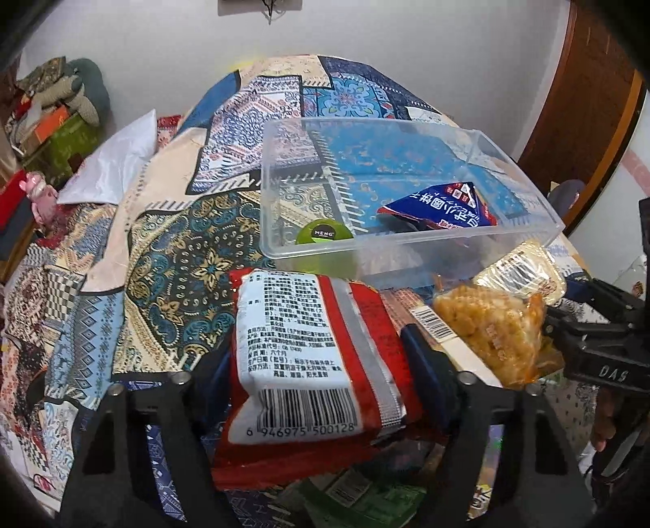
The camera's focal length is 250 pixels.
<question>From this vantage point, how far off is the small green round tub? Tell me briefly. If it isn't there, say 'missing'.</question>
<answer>Maybe 16 cm.</answer>
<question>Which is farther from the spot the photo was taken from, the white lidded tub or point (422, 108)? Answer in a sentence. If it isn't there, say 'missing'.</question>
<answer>missing</answer>
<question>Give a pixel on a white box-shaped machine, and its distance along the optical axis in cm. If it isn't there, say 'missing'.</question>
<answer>missing</answer>
